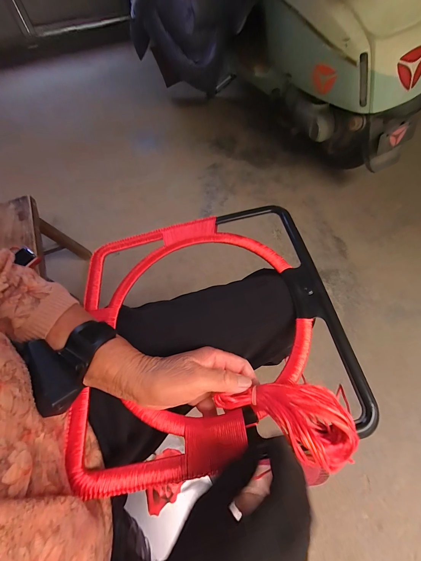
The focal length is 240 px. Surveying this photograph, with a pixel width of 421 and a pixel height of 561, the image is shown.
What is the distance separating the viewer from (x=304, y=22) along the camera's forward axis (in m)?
0.793

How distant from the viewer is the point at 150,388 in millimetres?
235

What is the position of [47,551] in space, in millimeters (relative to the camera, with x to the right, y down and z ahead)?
(-116, 192, 173)

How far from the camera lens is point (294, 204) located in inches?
40.62

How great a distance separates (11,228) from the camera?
0.662 m

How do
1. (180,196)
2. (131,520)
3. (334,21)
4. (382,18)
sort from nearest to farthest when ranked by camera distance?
1. (131,520)
2. (382,18)
3. (334,21)
4. (180,196)

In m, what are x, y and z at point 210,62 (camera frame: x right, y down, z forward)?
(0.001, -1.012, 1.129)

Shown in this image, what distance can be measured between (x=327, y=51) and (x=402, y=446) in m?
1.142

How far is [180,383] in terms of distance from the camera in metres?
0.235

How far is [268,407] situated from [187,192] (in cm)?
111.6

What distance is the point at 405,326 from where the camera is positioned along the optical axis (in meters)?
0.828

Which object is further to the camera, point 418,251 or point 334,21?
point 418,251

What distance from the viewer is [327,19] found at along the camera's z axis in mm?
685

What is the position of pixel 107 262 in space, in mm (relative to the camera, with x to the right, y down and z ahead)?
(-437, -75, 1030)

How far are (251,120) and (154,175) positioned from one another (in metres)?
0.579

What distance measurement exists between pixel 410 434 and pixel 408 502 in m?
0.161

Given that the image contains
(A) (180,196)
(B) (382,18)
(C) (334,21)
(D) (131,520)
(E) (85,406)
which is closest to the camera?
(E) (85,406)

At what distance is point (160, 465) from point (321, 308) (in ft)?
0.819

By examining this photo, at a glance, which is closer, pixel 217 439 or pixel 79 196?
pixel 217 439

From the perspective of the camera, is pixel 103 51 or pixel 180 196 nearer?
pixel 180 196

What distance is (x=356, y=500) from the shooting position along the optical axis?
2.018 ft

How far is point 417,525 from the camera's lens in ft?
2.000

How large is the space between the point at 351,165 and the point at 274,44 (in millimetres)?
598
